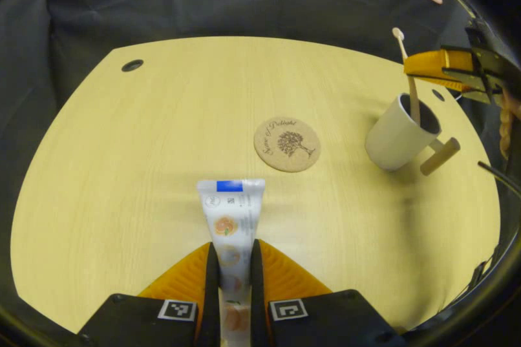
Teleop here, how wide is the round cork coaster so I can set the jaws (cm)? ~10.1 cm
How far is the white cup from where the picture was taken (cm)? ~21.1 cm
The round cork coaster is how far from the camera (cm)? ~29.2 cm
